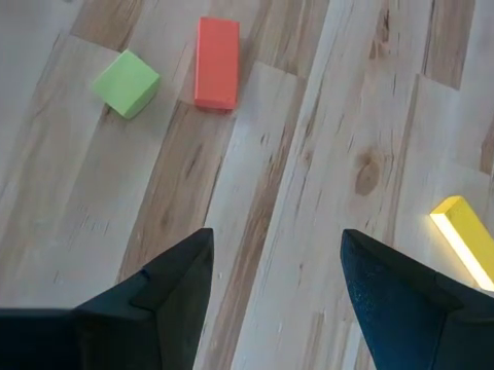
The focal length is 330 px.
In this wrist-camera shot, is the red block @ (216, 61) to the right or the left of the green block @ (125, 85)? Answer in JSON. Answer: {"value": "right"}
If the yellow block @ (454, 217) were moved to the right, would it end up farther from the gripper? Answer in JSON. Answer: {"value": true}
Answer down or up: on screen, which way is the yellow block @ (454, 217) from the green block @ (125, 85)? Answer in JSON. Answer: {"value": "down"}
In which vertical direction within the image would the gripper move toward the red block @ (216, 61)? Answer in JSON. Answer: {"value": "up"}
